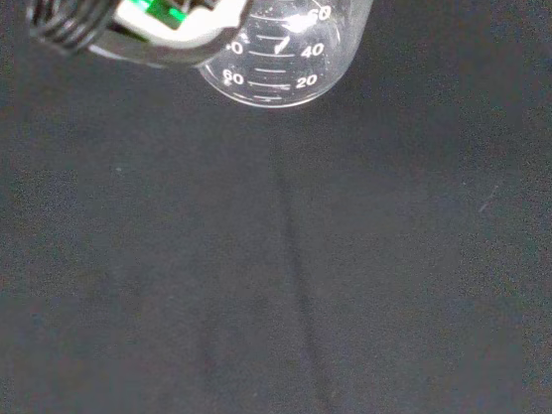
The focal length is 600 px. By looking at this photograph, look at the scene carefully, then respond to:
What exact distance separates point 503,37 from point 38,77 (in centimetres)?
30.9

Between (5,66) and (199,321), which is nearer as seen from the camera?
(199,321)

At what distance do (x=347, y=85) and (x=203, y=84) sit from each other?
0.092 meters

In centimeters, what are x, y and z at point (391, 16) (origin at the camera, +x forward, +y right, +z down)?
(42.1, 7.9, -13.1)

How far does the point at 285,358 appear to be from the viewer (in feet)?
0.978

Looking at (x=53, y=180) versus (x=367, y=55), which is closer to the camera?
(x=53, y=180)

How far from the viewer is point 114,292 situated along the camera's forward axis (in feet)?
0.975

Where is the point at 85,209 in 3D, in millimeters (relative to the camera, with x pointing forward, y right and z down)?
(314, -98, 2)

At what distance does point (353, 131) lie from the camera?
371 millimetres

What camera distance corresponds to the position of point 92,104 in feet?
1.129

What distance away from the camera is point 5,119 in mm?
329

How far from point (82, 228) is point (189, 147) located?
7.5 centimetres

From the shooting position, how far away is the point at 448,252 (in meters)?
0.344

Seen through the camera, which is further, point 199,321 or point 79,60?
point 79,60

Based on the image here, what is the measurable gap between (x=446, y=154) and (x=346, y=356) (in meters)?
0.147

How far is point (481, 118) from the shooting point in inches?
15.51

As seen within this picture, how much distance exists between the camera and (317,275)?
1.057 feet
